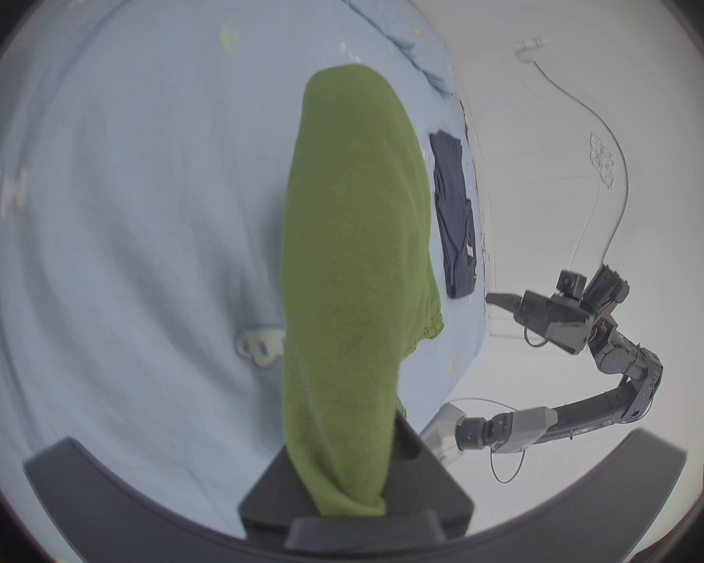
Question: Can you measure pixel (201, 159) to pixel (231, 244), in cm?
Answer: 6.8 cm.

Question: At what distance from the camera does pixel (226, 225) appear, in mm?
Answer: 133 mm.

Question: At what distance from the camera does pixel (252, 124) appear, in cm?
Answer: 13.8 cm.

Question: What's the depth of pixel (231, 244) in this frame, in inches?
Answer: 5.4 in.

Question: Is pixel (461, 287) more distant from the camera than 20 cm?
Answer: Yep.

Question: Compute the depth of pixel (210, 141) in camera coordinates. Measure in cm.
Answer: 11.6 cm.

